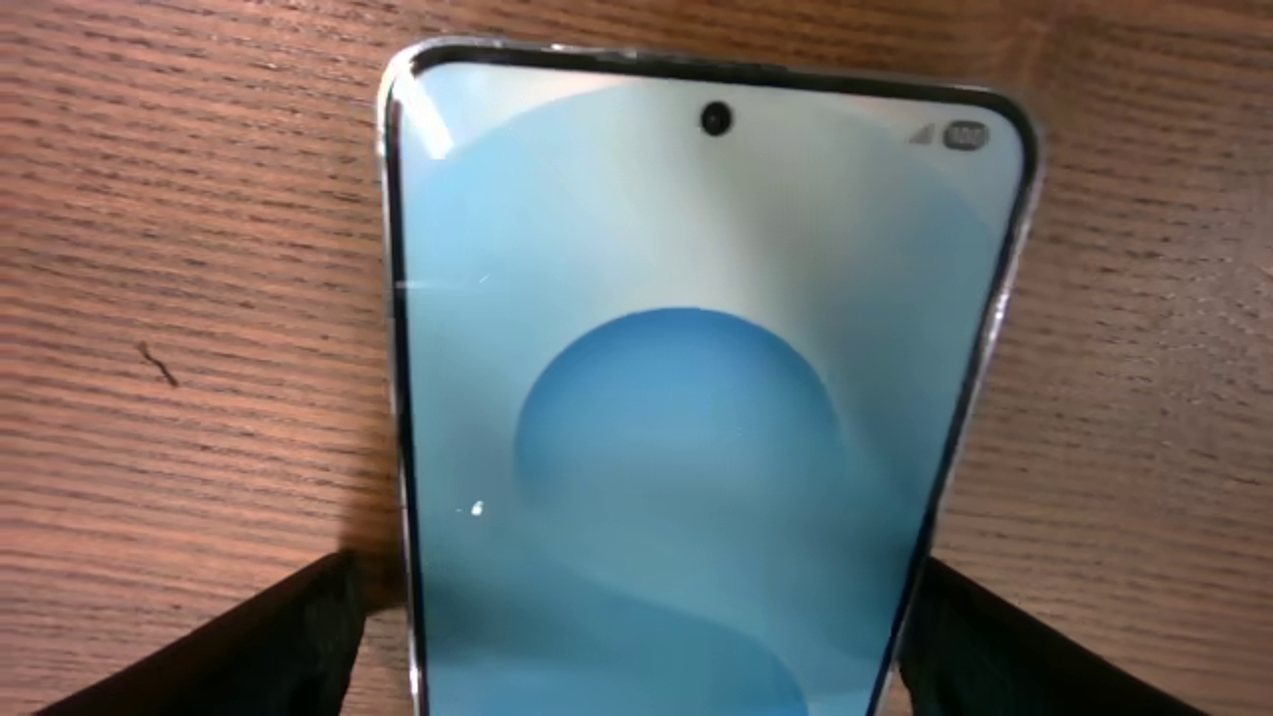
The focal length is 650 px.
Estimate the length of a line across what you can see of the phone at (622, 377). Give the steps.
Real size ≈ 7.4 cm
Edges: (394, 377), (979, 377)
Apparent size = 979 - 394 = 585 px
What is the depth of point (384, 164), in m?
0.076
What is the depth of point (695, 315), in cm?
7.5
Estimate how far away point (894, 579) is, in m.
0.091
